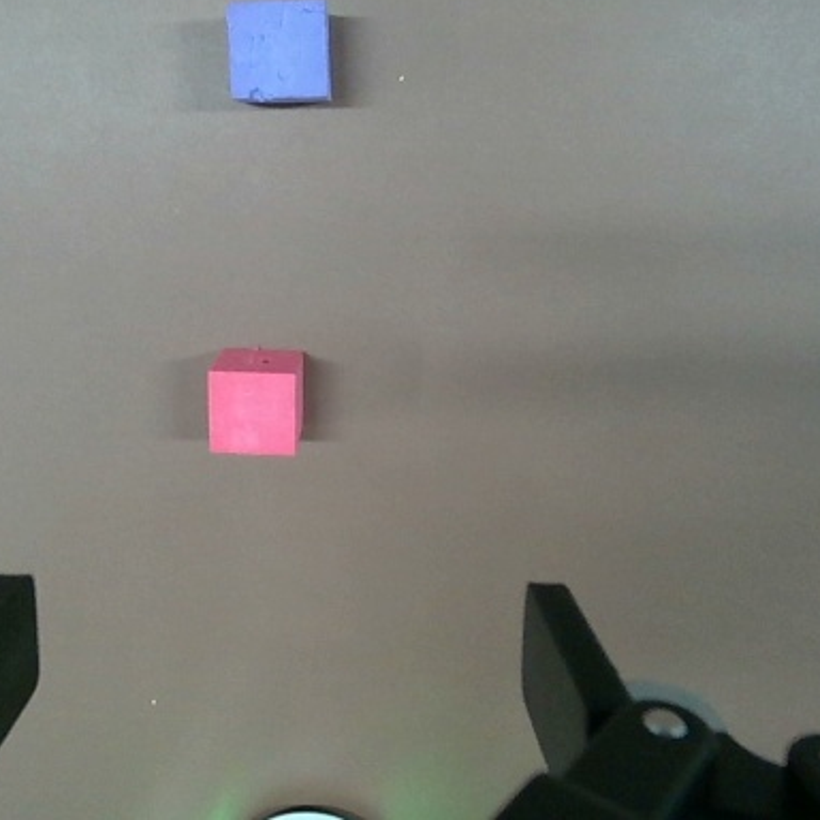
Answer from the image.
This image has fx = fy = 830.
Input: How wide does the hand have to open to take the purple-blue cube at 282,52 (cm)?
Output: It measures about 6.5 cm.
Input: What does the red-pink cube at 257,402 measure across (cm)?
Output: Just about 6.6 cm.
